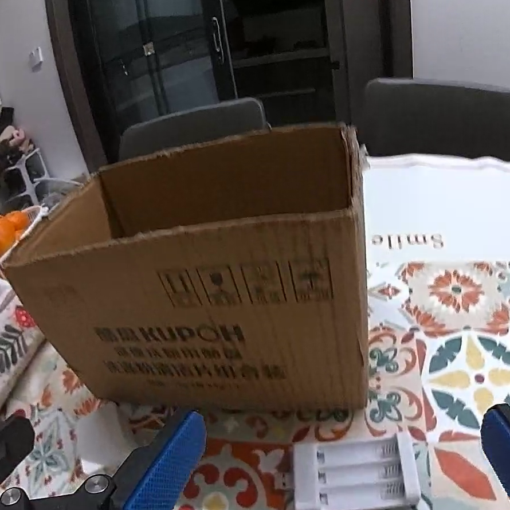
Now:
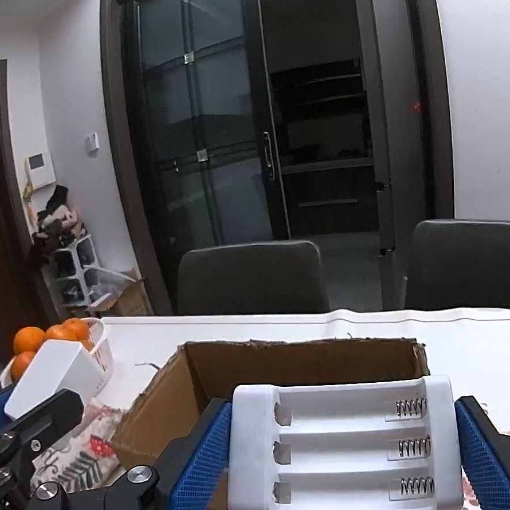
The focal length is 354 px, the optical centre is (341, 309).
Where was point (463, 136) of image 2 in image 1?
[423, 15]
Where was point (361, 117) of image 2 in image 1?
[318, 10]
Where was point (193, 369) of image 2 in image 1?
[107, 195]
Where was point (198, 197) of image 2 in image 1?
[147, 96]
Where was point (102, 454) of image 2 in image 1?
[27, 324]
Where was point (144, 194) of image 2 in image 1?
[90, 98]
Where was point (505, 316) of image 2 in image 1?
[463, 163]
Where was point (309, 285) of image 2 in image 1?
hidden
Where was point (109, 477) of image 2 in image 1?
[37, 352]
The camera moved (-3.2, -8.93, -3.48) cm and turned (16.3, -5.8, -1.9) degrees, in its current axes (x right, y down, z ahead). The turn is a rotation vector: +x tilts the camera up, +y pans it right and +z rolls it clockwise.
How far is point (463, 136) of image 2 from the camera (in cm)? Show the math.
Match in image 1: (423, 15)
Lens distortion: too large to triangulate
Estimated depth ≈ 117.8 cm
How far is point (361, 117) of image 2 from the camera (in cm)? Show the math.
Match in image 1: (318, 10)
Lens distortion: too large to triangulate
Estimated depth ≈ 293.9 cm
